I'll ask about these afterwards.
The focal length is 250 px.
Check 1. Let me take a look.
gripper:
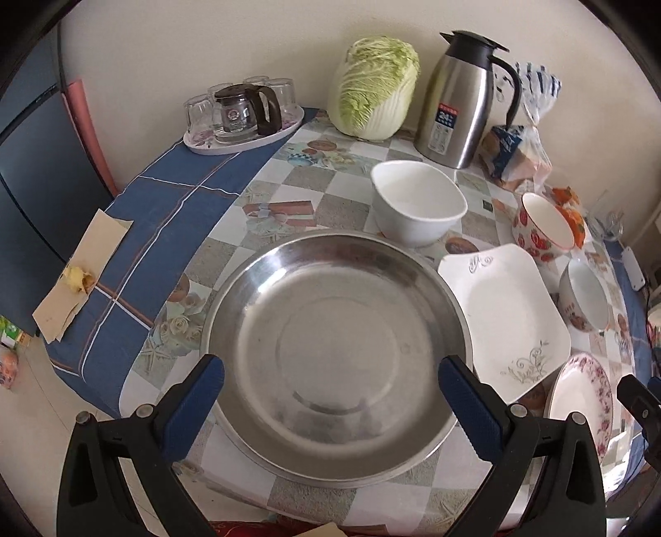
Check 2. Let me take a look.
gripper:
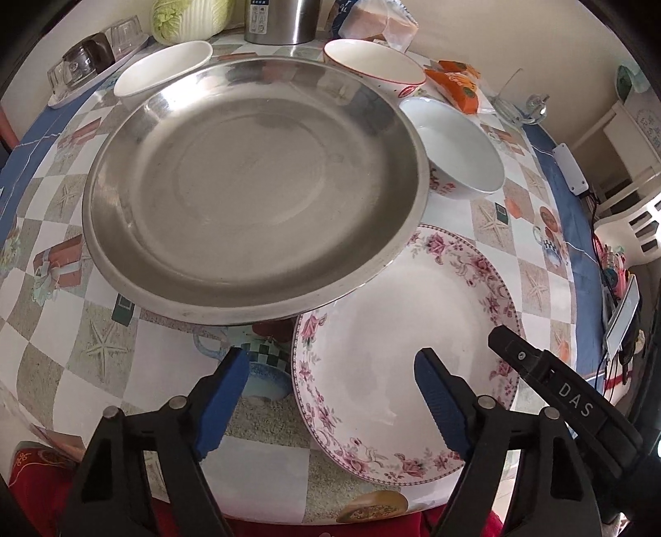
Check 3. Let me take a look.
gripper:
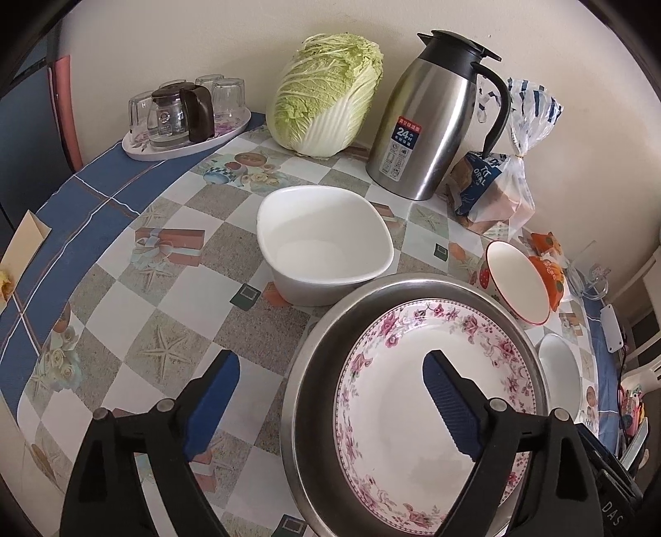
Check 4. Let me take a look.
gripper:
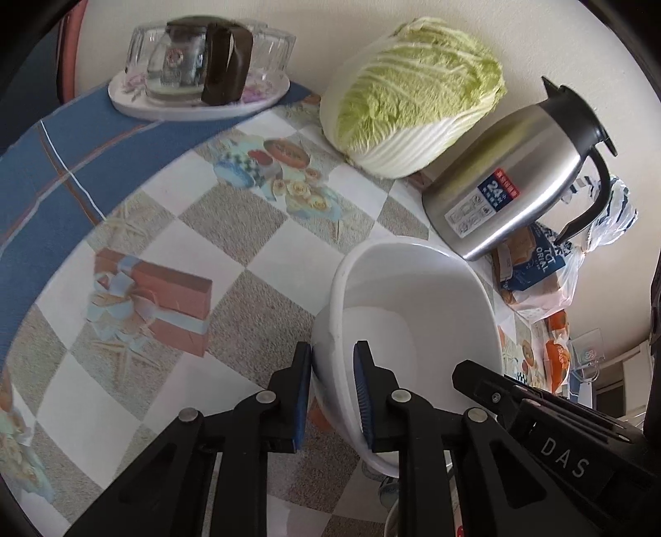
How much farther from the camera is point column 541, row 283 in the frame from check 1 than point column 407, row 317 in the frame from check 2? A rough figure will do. 7 centimetres
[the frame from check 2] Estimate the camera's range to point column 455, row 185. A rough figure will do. 16 centimetres
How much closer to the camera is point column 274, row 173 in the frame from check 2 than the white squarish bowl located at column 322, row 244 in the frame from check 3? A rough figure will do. 11 centimetres
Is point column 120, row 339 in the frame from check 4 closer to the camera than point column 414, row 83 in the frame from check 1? yes
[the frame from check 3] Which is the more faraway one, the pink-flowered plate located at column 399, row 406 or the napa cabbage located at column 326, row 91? the napa cabbage
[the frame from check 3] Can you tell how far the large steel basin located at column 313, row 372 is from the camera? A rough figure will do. 14 centimetres
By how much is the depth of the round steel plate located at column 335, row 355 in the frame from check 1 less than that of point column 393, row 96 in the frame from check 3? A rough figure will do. 6 centimetres
